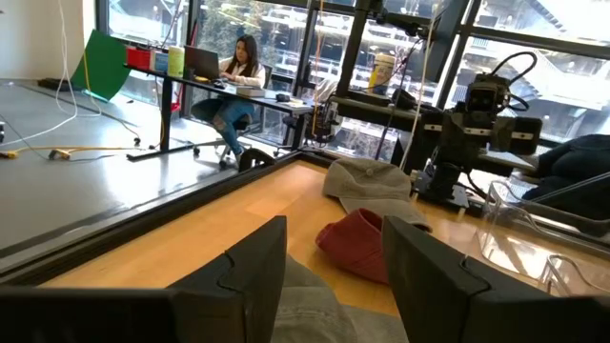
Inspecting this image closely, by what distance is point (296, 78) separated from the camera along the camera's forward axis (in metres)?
3.67

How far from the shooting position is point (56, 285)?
0.952 ft

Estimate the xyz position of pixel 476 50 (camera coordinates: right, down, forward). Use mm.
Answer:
(1736, -1290, 3156)

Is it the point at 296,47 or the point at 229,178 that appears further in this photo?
the point at 296,47

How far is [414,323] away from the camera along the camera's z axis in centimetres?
8.1

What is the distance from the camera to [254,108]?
3007 millimetres

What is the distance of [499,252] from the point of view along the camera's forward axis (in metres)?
0.54

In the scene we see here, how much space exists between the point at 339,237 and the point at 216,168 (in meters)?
2.93

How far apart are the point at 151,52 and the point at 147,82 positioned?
7.320ft

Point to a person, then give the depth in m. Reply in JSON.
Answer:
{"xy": [238, 66], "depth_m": 3.217}

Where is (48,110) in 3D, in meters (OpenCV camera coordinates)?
(-3.083, -0.760, 3.621)

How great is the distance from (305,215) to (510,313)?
49.1 centimetres

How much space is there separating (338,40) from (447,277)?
12.583ft

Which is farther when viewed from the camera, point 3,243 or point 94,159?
point 94,159

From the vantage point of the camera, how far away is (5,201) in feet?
6.12

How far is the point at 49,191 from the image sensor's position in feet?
6.82

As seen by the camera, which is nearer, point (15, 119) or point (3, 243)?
point (3, 243)

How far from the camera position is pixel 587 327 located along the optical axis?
3.7 centimetres
